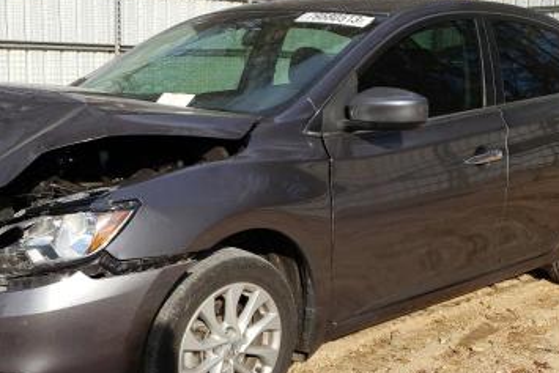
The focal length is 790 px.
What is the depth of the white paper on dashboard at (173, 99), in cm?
344.9
